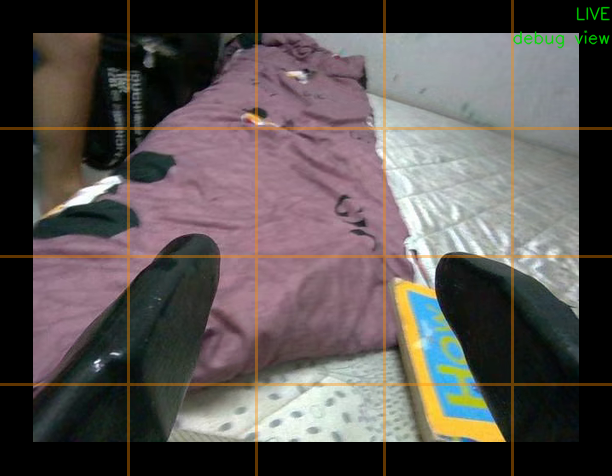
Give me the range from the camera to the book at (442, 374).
Maybe 29.2 cm.

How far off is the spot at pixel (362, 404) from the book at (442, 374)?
Around 7.8 cm, point to point.

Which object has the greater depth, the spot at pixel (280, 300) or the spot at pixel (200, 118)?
The spot at pixel (200, 118) is further.

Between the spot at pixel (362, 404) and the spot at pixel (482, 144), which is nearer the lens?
That would be the spot at pixel (362, 404).

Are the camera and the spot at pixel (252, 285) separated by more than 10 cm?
Yep.

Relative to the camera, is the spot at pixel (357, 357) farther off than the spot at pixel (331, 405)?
Yep.

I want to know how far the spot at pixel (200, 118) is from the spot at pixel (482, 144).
It comes to 92.8 cm.

